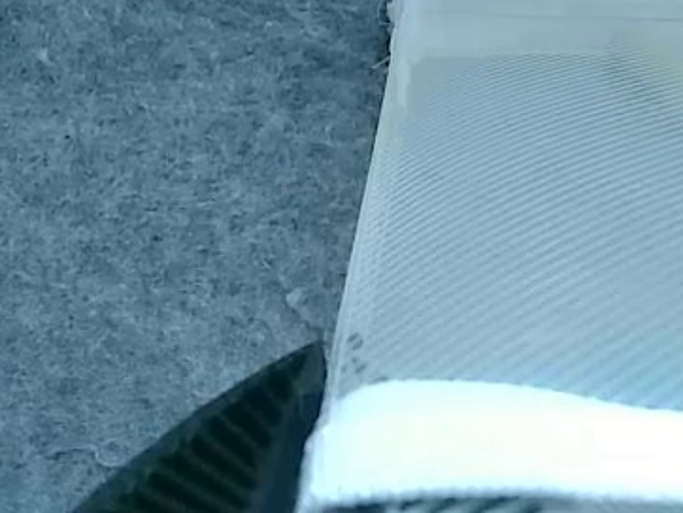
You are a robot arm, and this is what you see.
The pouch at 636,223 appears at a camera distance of 25.0 centimetres.
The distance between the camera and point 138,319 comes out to 28.6 centimetres.
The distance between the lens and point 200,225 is 28.4 centimetres.
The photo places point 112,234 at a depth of 28.7 centimetres.
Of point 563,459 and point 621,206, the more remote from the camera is point 621,206.
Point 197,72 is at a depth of 28.5 centimetres.
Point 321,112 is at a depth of 28.0 centimetres.
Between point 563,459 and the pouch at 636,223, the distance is 16.9 centimetres.
